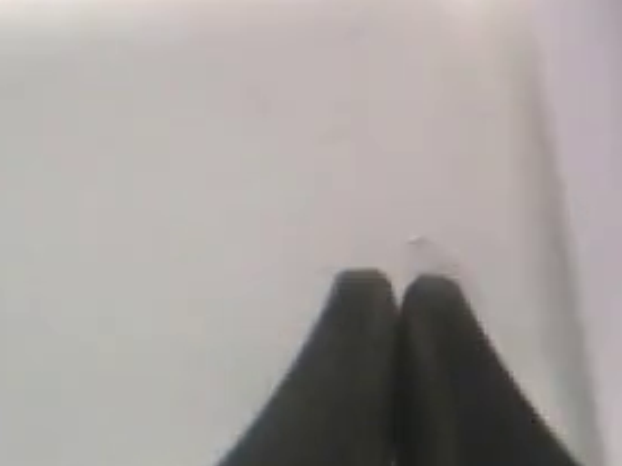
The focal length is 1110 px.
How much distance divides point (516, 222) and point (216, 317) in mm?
84

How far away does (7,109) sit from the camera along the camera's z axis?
0.250 meters

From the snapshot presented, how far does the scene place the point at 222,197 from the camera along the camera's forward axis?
0.264 meters

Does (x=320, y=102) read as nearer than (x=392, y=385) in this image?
No

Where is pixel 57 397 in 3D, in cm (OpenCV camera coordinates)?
(-5.2, 3.3, 24.4)

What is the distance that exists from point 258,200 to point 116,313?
1.64 inches

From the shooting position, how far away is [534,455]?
0.090m

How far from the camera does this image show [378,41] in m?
0.287

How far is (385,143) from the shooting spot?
11.08 inches

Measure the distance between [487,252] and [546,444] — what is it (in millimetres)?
196

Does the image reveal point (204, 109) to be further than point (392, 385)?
Yes

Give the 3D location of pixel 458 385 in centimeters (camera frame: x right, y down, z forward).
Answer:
(1.3, 1.4, 10.1)

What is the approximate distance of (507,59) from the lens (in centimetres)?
29.9

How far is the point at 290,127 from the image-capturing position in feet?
0.896

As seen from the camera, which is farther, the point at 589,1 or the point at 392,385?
the point at 589,1

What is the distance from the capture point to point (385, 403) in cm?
9.8

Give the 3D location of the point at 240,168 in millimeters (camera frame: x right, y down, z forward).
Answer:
(-17, -15, 267)

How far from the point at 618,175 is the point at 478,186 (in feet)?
0.123

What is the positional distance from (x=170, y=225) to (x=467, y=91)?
8.8 cm

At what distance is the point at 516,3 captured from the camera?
0.303m

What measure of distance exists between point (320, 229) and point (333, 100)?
3.3cm
